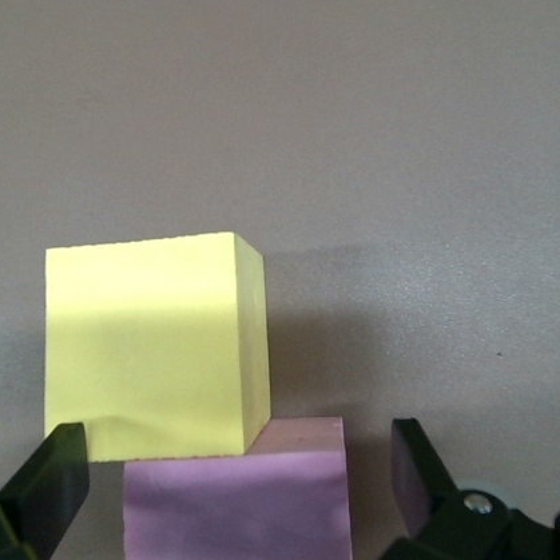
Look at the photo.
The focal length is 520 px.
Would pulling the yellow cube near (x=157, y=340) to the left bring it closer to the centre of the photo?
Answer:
No.
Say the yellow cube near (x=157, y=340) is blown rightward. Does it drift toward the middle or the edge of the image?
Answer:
The middle.
